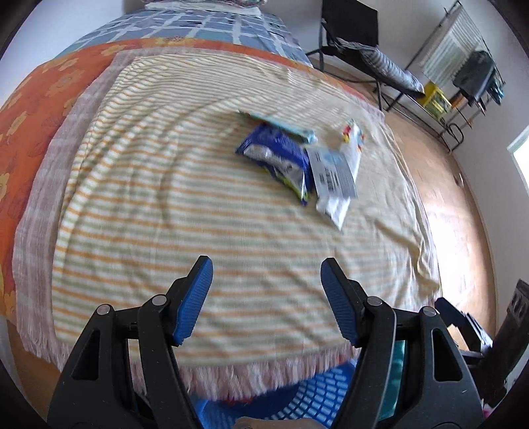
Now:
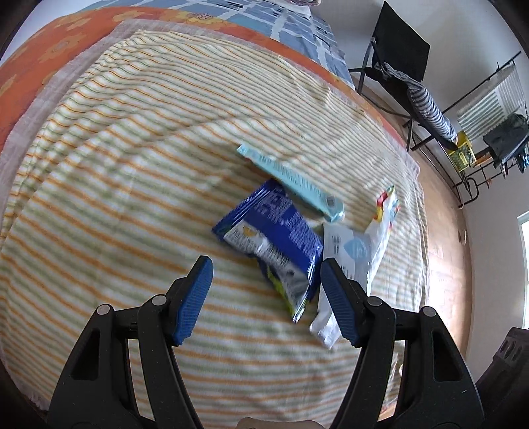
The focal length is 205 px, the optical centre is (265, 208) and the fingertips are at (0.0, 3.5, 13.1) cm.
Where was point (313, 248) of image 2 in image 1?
[300, 154]
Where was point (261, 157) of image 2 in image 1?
[253, 115]
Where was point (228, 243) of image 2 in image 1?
[247, 156]
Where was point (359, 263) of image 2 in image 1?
[339, 166]
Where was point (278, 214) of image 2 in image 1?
[272, 137]
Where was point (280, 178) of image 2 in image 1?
[268, 121]
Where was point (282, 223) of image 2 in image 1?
[276, 141]
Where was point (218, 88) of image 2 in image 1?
[212, 84]
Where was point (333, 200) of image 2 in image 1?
[307, 131]
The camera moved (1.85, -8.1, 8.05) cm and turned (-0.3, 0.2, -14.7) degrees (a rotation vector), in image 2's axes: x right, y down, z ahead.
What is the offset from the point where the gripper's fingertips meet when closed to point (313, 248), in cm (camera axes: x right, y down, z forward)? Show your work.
Match in image 1: (300, 154)
Lens distortion: small
Corrected for the turn = (300, 154) rotated by (0.3, -0.2, 14.7) degrees = (312, 163)
Parallax in y = 163 - 248 = -85 px
Pixels from centre = 163 - 208 = -45 px
Depth = (focal length · move down - pixels from centre · move ahead) / parallax = (205 · (-8.1) - (-45) · 8.05) / (-85) = (-1660.5 - (-362.25)) / (-85) = -1298.25 / (-85) = 15.3 cm
Right of the camera ≈ 3.7 cm
Down from the camera ≈ 3.1 cm
Offset = (right, down, depth) - fingertips = (3.7, 3.1, 15.3) - (0.0, 3.5, 13.1) = (3.7, -0.4, 2.2) cm
Between the fingers? no
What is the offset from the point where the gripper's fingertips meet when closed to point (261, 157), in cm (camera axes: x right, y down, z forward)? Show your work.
Match in image 1: (253, 115)
Lens distortion: too large to triangulate
Depth ≈ 16.5 cm
Right of the camera = (x - centre x) · depth / focal length = (261 - 265) · 16.5 / 205 = -0.3 cm
Down from the camera = (y - centre y) · depth / focal length = (157 - 208) · 16.5 / 205 = -4.1 cm
Offset = (right, down, depth) - fingertips = (-0.3, -4.1, 16.5) - (0.0, 3.5, 13.1) = (-0.3, -7.6, 3.4) cm
Between the fingers? no
